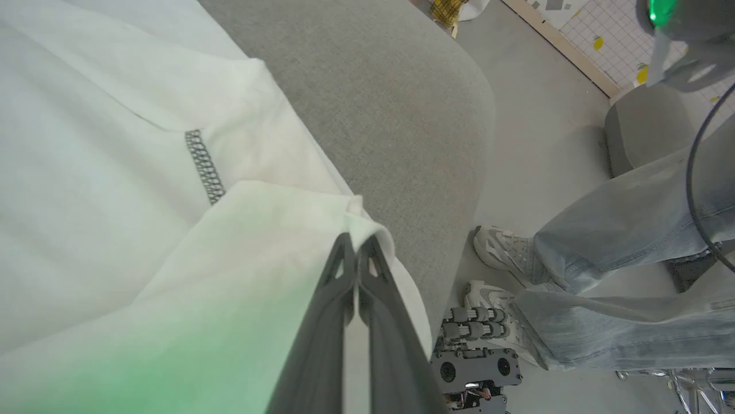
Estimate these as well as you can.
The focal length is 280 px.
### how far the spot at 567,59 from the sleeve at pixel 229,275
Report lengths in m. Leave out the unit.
2.197

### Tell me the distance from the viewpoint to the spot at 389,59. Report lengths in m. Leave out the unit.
0.261

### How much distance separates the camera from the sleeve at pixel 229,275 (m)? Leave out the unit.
0.130

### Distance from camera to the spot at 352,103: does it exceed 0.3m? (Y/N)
N.

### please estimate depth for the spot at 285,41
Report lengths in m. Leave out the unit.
0.211

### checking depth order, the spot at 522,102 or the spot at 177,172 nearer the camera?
spot at 177,172

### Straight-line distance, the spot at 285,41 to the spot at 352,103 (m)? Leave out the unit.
0.069

